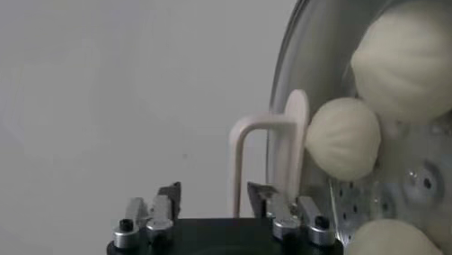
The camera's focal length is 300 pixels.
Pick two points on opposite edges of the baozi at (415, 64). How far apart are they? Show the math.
True span ≈ 8.2 cm
Edge pixels: (408, 1), (423, 123)
Span in the image = √((423 − 408)² + (123 − 1)²) = 123 px
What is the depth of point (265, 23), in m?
0.511
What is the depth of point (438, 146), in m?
0.195
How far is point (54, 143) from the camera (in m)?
0.538
